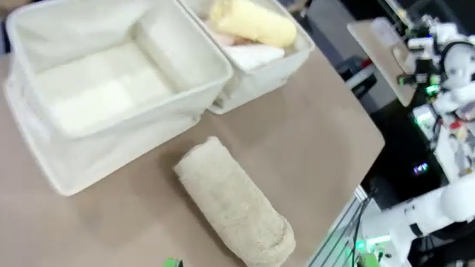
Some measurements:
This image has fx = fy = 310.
Out of the yellow towel at (x=235, y=15) and the beige terry-cloth towel at (x=235, y=207), which one is the farther away?
=> The yellow towel.
Tell me how long the beige terry-cloth towel at (x=235, y=207) is, end to end.
=> 20.3 cm.
How wide must the gripper open to fit around the beige terry-cloth towel at (x=235, y=207)?
=> 8.7 cm.
